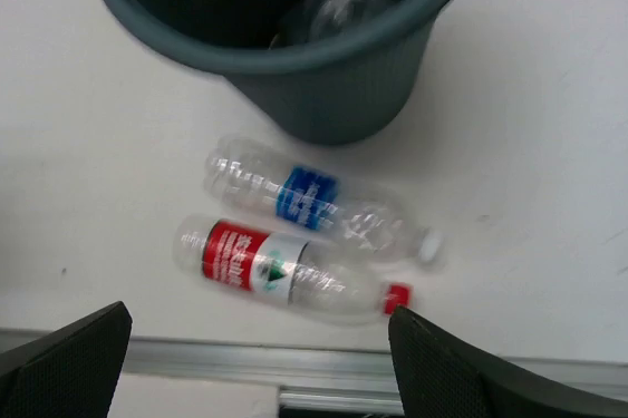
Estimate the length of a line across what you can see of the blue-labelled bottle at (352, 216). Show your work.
Physical span ≈ 23.2 cm
Opposite edges: (208, 160), (438, 250)
Span in the image = √((438 − 208)² + (250 − 160)²) = 247 px
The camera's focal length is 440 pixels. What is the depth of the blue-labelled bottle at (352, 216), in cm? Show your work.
Distance from the camera = focal length × physical span ÷ span in the image = 440 × 23.2 ÷ 247 = 41.3 cm
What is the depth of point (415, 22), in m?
0.189
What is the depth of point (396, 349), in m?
0.139
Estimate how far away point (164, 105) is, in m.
0.487
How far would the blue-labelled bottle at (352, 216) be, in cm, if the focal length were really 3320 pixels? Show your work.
Distance from the camera = focal length × physical span ÷ span in the image = 3320 × 23.2 ÷ 247 = 311.8 cm
